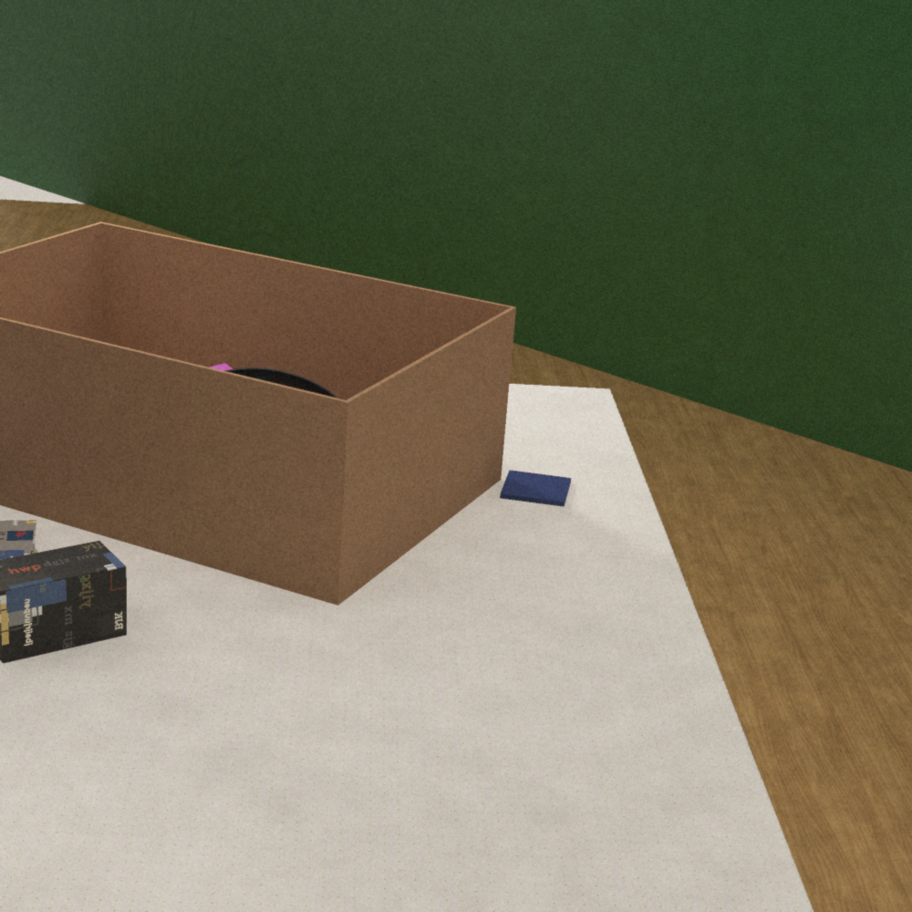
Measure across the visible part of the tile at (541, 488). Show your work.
Real span ≈ 7.6 cm
Edges: (505, 484), (567, 492)
Span in pixels = sqrt((567 - 505)^2 + (492 - 484)^2) = 63 px
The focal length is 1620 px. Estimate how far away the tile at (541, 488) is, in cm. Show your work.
Depth = focal length * real span / span in pixels = 1620 * 7.6 / 63 = 195.4 cm
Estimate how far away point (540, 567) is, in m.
1.765
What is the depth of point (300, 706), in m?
1.463
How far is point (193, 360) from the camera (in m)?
2.132
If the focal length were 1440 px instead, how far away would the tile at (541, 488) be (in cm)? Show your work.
Depth = focal length * real span / span in pixels = 1440 * 7.6 / 63 = 173.7 cm
